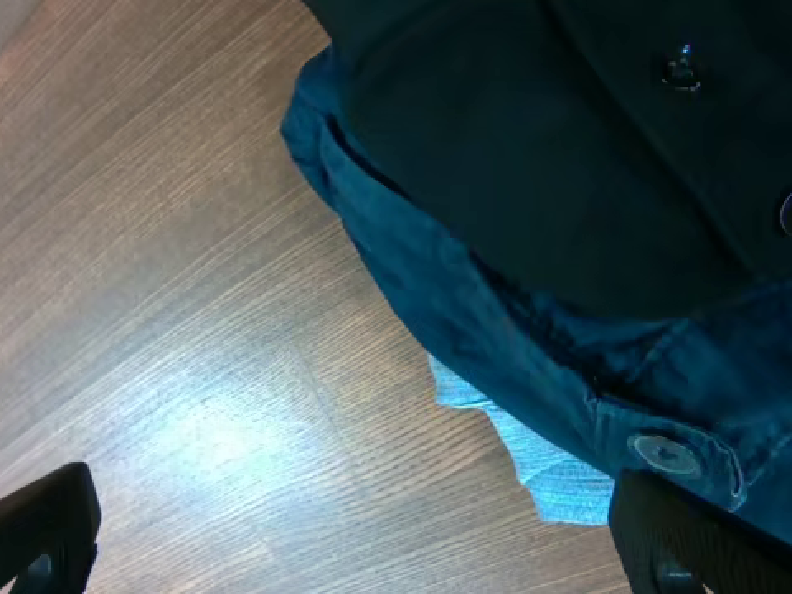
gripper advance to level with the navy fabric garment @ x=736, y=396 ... 3.5 cm
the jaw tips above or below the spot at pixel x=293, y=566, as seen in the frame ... above
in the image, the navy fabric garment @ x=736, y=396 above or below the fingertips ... above
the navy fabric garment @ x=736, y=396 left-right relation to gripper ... right
